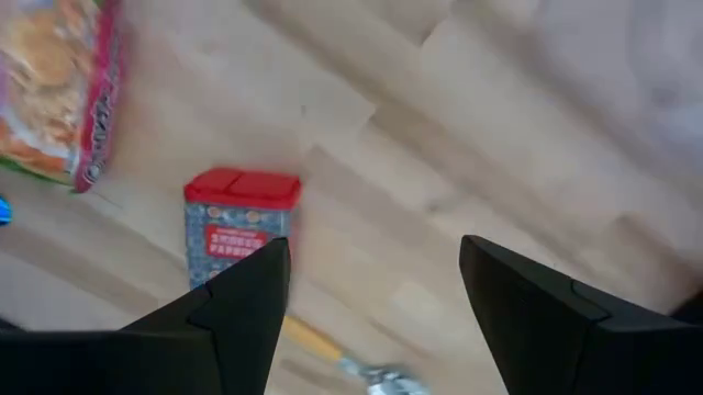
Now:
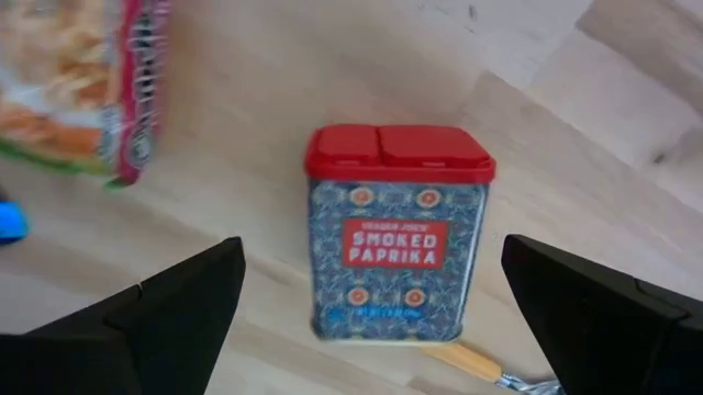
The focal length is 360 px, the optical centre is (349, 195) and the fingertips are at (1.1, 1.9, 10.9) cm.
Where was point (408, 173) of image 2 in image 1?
[239, 200]
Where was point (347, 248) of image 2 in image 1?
[208, 244]
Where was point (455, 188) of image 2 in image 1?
[267, 211]
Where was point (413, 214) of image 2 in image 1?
[245, 225]
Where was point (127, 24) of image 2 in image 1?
[91, 103]
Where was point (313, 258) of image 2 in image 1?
[189, 248]
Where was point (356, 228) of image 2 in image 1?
[213, 232]
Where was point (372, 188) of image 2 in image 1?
[219, 207]
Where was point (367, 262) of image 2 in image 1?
[220, 254]
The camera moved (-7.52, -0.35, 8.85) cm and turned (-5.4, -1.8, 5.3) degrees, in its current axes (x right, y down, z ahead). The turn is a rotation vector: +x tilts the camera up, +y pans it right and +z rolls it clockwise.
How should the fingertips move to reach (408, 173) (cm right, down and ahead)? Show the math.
Same point in image 1: (239, 200)
Lens distortion: small
Without the rotation = (239, 200) rotated by (5.4, 1.8, -5.3) degrees = (250, 176)
Shift in x = 250 - 408 = -158 px
Pixels from centre = 250 - 349 = -99 px
Depth = (focal length × move right - pixels from centre × move ahead) / shift = (360 × (-7.52) - (-99) × 8.85) / (-158) = (-2707.2 - (-876.15)) / (-158) = -1831.05 / (-158) = 11.6 cm
Right of the camera = (x - centre x) × depth / focal length = (408 - 349) × 11.6 / 360 = 1.9 cm
Down from the camera = (y - centre y) × depth / focal length = (173 - 195) × 11.6 / 360 = -0.7 cm
Offset = (right, down, depth) - fingertips = (1.9, -0.7, 11.6) - (1.1, 1.9, 10.9) = (0.8, -2.6, 0.7) cm
Would closing now pinch that exact spot? no
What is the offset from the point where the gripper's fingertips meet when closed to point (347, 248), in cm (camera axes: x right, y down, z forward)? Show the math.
Same point in image 1: (208, 244)
Lens distortion: small
Without the rotation = (208, 244) rotated by (5.4, 1.8, -5.3) degrees = (226, 221)
Shift in x = 226 - 347 = -121 px
Pixels from centre = 226 - 349 = -123 px
Depth = (focal length × move right - pixels from centre × move ahead) / shift = (360 × (-7.52) - (-123) × 8.85) / (-121) = (-2707.2 - (-1088.55)) / (-121) = -1618.65 / (-121) = 13.4 cm
Right of the camera = (x - centre x) × depth / focal length = (347 - 349) × 13.4 / 360 = -0.1 cm
Down from the camera = (y - centre y) × depth / focal length = (248 - 195) × 13.4 / 360 = 2.0 cm
Offset = (right, down, depth) - fingertips = (-0.1, 2.0, 13.4) - (1.1, 1.9, 10.9) = (-1.2, 0.1, 2.5) cm
Would closing now pinch that exact spot? no
